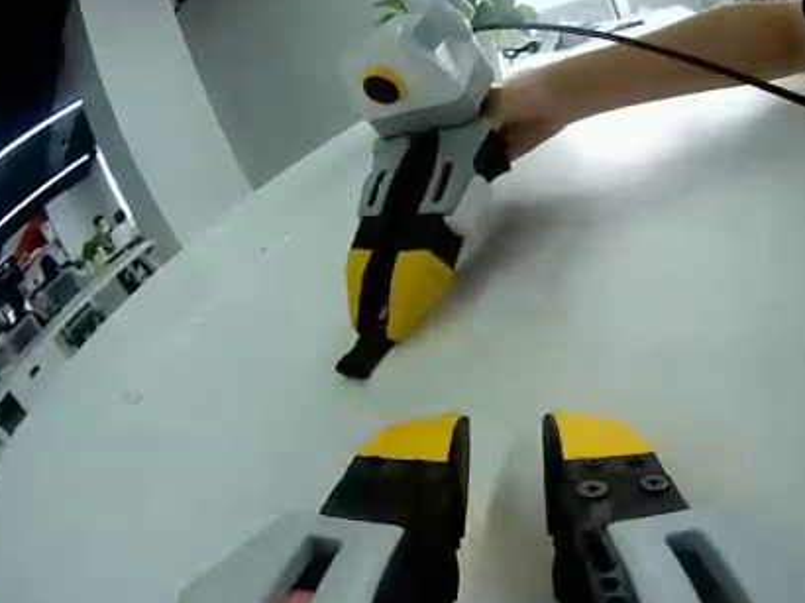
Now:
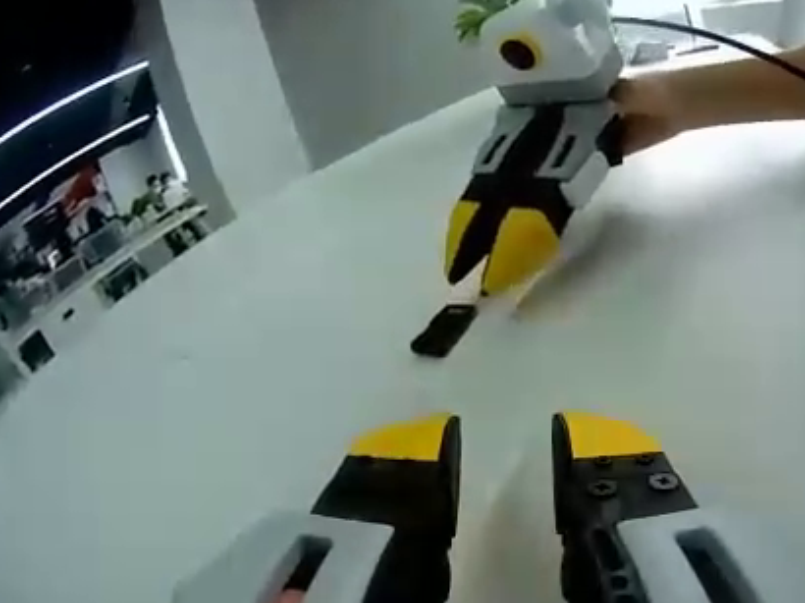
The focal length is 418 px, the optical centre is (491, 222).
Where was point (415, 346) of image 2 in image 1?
[340, 368]
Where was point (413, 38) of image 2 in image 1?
[338, 46]
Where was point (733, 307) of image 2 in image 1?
[657, 292]
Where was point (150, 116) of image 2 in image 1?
[89, 156]
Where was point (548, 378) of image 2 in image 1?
[470, 387]
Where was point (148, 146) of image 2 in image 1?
[90, 186]
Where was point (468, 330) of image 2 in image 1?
[392, 345]
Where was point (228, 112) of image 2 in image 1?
[164, 143]
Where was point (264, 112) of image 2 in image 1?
[198, 139]
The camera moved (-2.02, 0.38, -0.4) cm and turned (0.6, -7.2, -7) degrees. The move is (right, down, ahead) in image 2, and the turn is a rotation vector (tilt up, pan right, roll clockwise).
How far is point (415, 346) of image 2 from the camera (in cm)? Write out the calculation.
In image 1: (340, 368)
Lens distortion: too large to triangulate
Depth by eye: about 21.0 cm
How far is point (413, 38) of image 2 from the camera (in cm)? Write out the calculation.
In image 1: (338, 46)
Lens distortion: too large to triangulate
Depth by eye: about 254.3 cm
